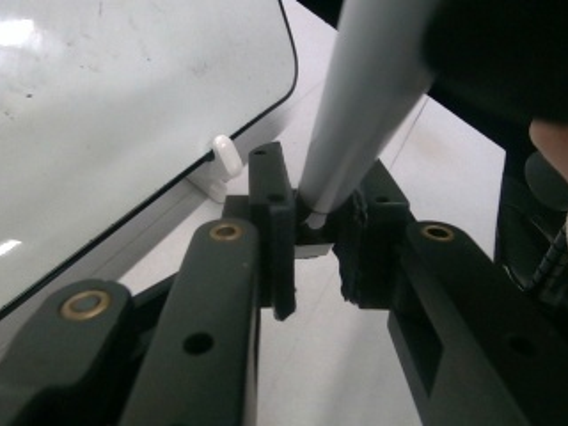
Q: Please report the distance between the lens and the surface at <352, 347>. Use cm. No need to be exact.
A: Roughly 20 centimetres from the viewpoint.
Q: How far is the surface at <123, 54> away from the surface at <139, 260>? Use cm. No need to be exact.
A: Close to 9 centimetres.
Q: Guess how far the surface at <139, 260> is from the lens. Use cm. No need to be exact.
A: I'd estimate 18 centimetres.
